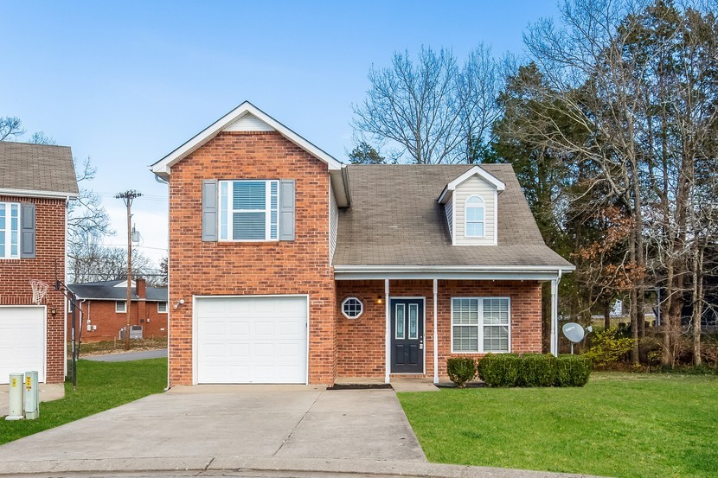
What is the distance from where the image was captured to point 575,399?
1266 centimetres

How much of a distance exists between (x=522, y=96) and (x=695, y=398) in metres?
17.7

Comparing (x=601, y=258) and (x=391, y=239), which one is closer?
(x=391, y=239)

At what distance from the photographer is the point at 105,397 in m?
14.5

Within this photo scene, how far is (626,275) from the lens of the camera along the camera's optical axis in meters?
24.3

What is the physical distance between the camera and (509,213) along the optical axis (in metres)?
19.6

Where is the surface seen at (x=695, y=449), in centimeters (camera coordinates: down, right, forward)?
(256, 409, 862)

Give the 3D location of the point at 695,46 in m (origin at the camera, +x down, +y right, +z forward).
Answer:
(-6.62, 11.53, 24.36)

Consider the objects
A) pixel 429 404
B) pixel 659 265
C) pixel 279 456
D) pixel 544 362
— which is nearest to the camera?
pixel 279 456

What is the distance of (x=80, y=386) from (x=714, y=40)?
22.4 metres

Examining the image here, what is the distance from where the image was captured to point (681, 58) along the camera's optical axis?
25266 millimetres

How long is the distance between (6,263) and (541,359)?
42.9 feet

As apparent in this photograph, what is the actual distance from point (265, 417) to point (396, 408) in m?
2.26

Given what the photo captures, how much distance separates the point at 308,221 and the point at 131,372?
927 cm

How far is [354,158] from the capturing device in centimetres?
3666

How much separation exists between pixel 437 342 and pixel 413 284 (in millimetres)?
1699

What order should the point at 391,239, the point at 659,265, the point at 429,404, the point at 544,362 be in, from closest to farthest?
the point at 429,404
the point at 544,362
the point at 391,239
the point at 659,265

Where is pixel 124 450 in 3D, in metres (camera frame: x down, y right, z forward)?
(2.65, -2.93, 8.86)

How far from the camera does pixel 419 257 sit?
1711 cm

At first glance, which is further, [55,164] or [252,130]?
[55,164]

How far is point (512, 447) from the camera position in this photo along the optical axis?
8648mm

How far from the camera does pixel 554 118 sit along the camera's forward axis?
95.4 feet

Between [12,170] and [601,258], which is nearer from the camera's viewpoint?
[12,170]
